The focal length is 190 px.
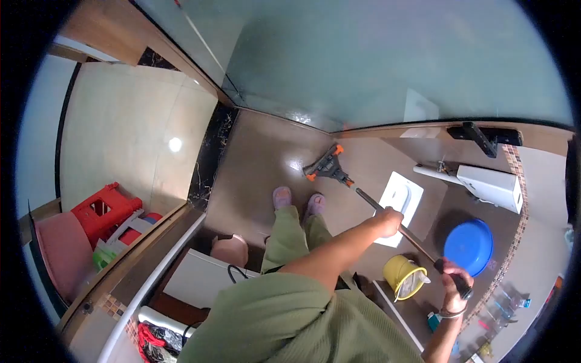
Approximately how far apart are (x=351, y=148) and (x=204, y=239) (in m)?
1.147

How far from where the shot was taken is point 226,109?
3.314 ft

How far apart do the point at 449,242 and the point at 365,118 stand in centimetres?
115.3

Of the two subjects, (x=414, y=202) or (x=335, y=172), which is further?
(x=414, y=202)

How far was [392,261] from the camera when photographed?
1.462 m

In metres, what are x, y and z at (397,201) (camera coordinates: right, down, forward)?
(0.853, 0.161, 1.436)

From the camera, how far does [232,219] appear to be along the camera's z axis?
1166mm

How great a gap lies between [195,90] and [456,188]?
2417mm

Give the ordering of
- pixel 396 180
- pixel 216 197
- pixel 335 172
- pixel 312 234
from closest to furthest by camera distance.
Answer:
1. pixel 335 172
2. pixel 312 234
3. pixel 216 197
4. pixel 396 180

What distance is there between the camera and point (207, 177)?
1094 mm

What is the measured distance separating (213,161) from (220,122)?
245 millimetres

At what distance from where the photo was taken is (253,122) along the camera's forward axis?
106.7 cm

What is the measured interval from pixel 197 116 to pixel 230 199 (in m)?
0.581

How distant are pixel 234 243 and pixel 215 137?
0.715 metres

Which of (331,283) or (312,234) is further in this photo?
(312,234)

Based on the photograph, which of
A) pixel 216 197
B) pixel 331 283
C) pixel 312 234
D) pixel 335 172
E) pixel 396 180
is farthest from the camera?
pixel 396 180

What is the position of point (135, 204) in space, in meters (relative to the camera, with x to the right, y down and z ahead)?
(-1.277, 0.169, 1.030)

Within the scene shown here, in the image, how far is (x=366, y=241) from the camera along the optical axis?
0.349 m

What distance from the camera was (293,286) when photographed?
0.555 feet

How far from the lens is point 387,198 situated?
138.8cm

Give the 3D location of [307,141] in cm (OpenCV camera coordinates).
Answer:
(5.7, -25.9, 113.6)

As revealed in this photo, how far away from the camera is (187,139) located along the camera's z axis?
1.026 meters
